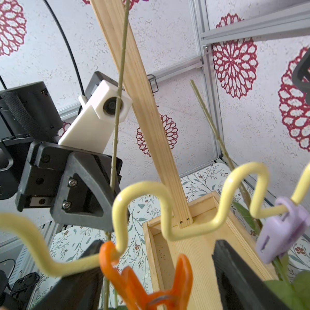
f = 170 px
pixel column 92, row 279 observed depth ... 8 centimetres
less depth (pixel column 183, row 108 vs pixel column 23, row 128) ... pixel column 23, row 128
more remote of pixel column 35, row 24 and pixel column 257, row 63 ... pixel column 35, row 24
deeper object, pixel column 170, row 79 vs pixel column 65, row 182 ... pixel column 170, row 79
